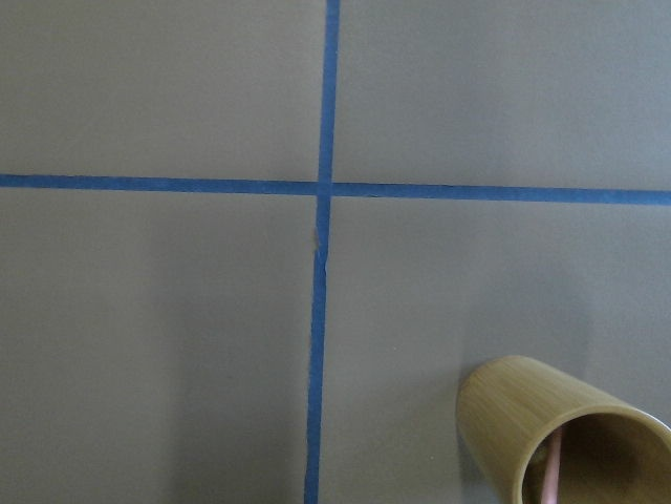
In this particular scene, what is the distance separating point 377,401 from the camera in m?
0.342

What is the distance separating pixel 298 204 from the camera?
34.8 centimetres

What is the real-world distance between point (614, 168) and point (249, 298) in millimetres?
275

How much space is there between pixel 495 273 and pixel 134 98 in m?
0.289

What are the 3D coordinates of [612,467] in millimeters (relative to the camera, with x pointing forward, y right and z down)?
(268, 153, 120)

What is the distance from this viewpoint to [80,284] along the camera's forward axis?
35.2 centimetres

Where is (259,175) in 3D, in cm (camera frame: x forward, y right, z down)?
(35.0, -5.6, -5.4)

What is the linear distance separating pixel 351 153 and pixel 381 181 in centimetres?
2.9

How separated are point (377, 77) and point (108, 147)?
0.202 m

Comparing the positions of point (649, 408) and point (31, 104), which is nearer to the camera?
point (649, 408)

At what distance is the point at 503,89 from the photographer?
13.59 inches

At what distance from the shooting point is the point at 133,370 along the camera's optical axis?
34.9 cm

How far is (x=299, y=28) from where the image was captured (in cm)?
35.1

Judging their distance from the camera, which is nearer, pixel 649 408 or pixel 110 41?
pixel 649 408

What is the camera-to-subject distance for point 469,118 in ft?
1.134

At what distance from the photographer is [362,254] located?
1.134 ft

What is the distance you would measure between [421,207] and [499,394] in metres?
0.136

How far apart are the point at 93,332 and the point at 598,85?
1.318ft

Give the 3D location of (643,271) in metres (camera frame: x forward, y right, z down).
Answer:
(0.338, 0.214, 0.015)

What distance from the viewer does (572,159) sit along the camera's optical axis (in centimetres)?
34.2
